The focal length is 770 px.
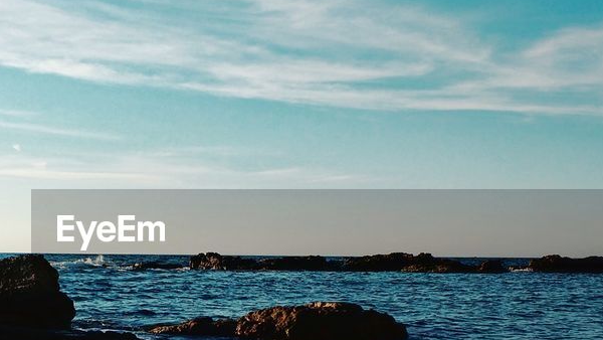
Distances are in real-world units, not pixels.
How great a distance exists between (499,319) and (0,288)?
16247mm

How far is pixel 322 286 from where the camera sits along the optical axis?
50.2 metres

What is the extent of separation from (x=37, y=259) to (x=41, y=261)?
0.16 m

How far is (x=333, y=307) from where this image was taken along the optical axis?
62.8ft

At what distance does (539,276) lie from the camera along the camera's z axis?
7558cm

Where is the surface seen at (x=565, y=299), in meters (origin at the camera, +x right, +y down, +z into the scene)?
(12.30, 6.15, 37.48)

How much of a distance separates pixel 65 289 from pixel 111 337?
23.2m

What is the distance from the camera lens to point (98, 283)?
45.5 meters

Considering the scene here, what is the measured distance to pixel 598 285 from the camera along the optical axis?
177 ft

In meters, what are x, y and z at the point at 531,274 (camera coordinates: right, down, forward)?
(23.28, 10.80, 81.42)

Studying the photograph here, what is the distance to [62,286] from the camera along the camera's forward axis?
40.6 meters

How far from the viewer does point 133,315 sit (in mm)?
25322

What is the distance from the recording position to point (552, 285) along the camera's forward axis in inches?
2130

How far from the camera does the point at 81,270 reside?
233ft

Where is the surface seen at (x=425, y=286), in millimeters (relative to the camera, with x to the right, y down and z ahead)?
(8203, 7840, 52460)
